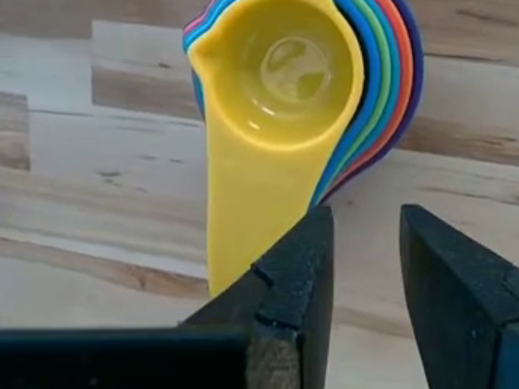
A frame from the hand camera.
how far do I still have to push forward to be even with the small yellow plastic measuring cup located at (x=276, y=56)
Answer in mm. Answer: 75 mm
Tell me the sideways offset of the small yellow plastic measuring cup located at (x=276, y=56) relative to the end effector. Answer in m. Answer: left: 0.027 m
